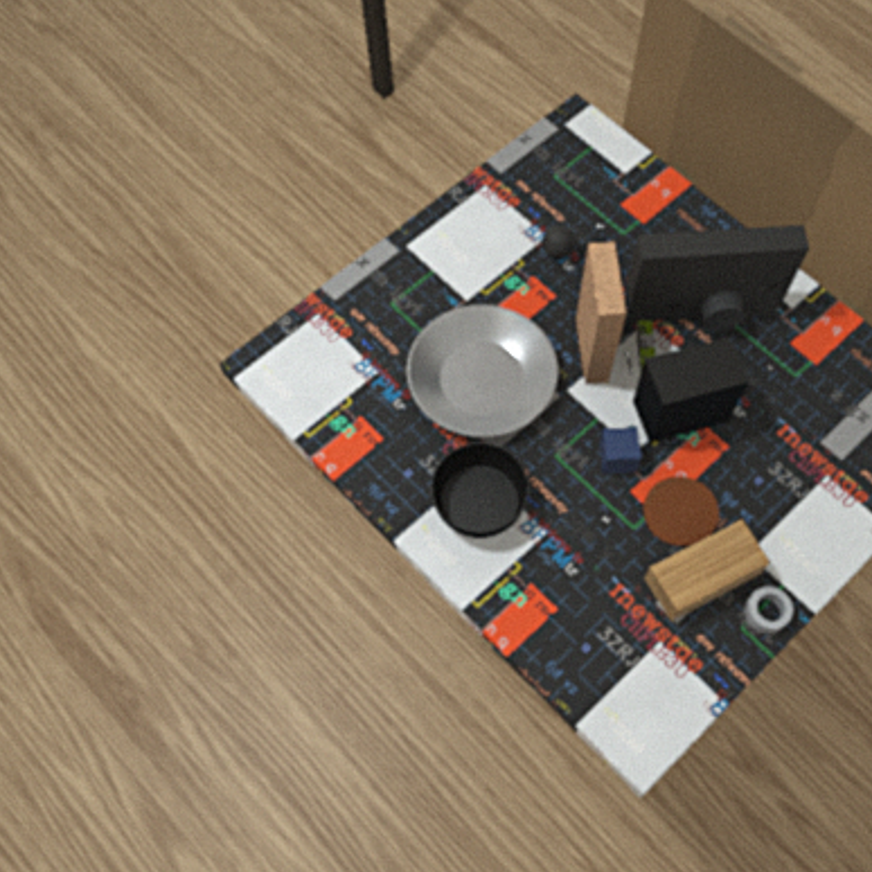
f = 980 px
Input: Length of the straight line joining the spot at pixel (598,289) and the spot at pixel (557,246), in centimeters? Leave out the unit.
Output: 19
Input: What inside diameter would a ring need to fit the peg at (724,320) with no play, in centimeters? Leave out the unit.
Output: 5
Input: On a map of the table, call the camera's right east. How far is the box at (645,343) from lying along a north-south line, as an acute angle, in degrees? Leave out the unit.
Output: 4
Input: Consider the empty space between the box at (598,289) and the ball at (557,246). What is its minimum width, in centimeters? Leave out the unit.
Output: 8
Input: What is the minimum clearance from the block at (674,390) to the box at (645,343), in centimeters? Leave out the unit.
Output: 2
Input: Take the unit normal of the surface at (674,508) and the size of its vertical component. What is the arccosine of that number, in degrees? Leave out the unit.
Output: 0
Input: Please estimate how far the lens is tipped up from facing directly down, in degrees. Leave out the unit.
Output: 27
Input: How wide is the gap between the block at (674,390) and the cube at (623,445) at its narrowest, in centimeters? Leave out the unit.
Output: 2
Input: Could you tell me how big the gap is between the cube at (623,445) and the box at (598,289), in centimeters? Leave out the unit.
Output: 8
